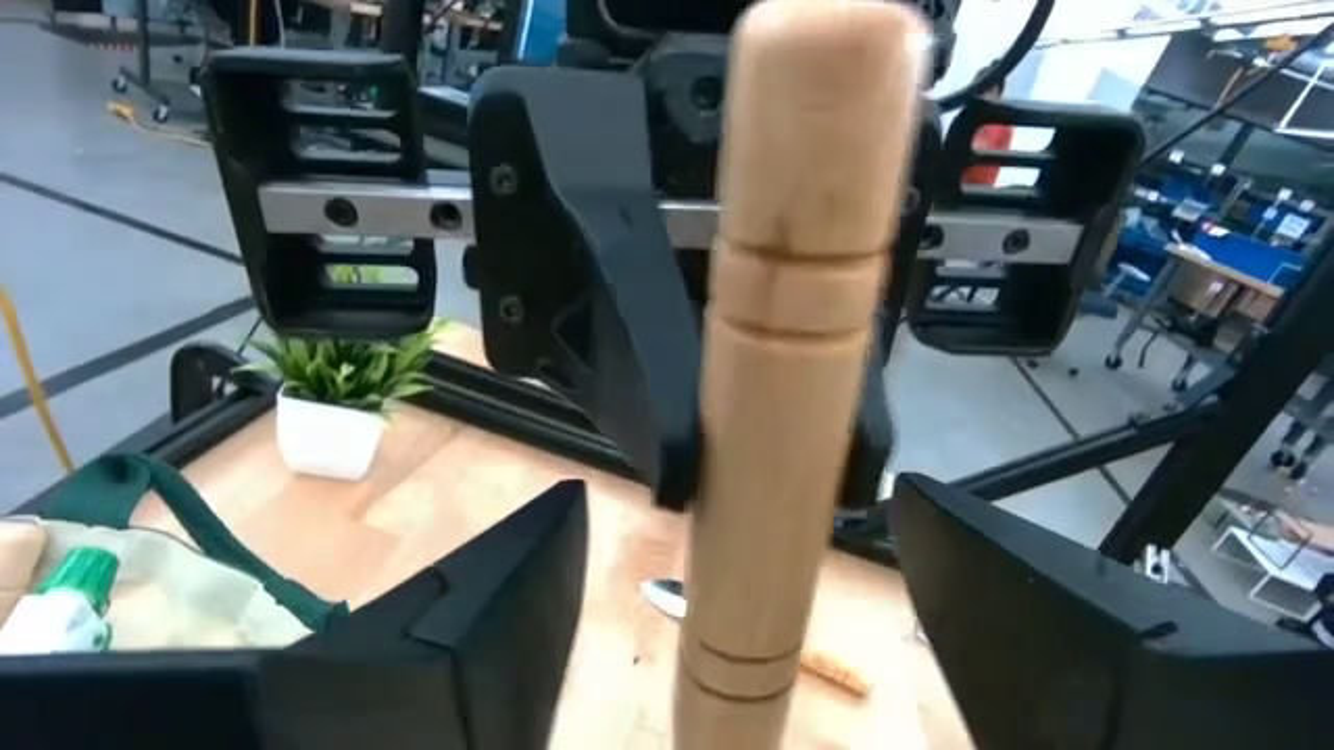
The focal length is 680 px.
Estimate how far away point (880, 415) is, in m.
0.08
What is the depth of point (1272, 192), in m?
4.52
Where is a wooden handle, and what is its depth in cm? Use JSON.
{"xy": [826, 55], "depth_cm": 5.6}
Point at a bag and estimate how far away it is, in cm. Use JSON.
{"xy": [201, 596], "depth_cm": 23.6}
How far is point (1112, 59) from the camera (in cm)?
427.2
